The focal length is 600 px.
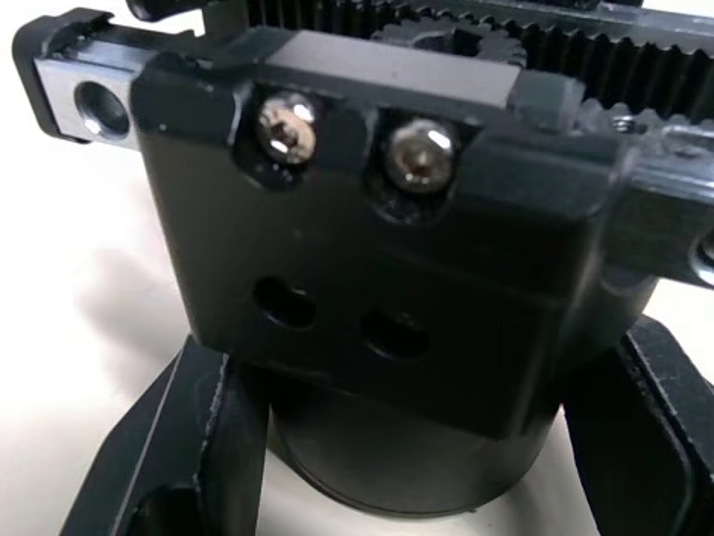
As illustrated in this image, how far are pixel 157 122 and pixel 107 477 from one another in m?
0.04

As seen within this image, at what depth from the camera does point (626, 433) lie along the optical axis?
67 millimetres

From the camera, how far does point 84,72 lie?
6.2 centimetres

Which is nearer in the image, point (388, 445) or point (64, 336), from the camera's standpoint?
point (388, 445)

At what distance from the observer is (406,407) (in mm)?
60

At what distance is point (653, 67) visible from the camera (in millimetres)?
61

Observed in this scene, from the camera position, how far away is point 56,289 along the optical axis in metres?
0.12

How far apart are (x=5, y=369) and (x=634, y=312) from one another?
10.4 centimetres

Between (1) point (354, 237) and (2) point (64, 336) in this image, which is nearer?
(1) point (354, 237)

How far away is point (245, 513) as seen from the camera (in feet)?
0.24

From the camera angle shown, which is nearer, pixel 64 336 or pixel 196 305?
pixel 196 305

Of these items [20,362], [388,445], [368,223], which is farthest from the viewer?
[20,362]

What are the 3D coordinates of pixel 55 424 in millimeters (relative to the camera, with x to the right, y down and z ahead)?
(-51, 26, 100)

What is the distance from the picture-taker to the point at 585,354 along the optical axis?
0.06 metres

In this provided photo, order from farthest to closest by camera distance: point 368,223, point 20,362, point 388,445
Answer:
1. point 20,362
2. point 388,445
3. point 368,223

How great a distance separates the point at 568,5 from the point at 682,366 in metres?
0.04

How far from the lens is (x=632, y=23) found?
0.06m

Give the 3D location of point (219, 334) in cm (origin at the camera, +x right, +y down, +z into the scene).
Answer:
(-1.4, 0.7, 6.3)

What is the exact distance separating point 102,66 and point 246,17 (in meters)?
0.02

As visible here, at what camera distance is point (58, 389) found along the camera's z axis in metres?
0.10

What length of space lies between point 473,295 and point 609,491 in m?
0.04

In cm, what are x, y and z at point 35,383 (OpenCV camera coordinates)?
(-5.7, 2.1, 10.6)

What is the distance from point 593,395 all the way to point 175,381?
0.166 feet
